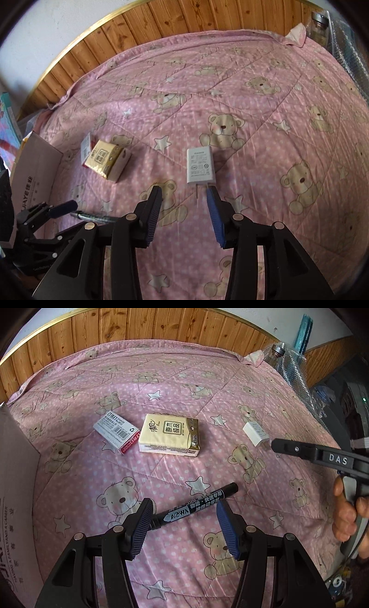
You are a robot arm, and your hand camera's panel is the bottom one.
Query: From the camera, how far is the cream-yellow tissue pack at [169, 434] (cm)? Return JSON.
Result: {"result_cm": 16.7}
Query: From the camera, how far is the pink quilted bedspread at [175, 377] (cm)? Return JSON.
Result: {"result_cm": 29.0}
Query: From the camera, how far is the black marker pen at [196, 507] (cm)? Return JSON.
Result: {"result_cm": 14.4}
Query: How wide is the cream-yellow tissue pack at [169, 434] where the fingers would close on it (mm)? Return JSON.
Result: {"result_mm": 72}
